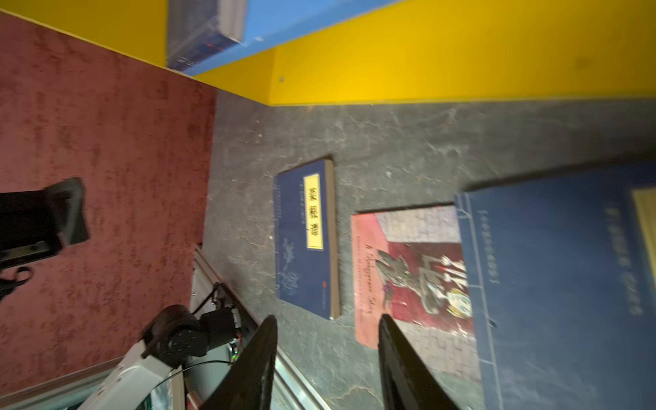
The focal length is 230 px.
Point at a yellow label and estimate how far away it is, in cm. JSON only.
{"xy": [311, 181], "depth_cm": 31.1}
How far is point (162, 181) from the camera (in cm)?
60.9
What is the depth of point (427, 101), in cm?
21.5
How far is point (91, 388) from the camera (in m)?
0.572
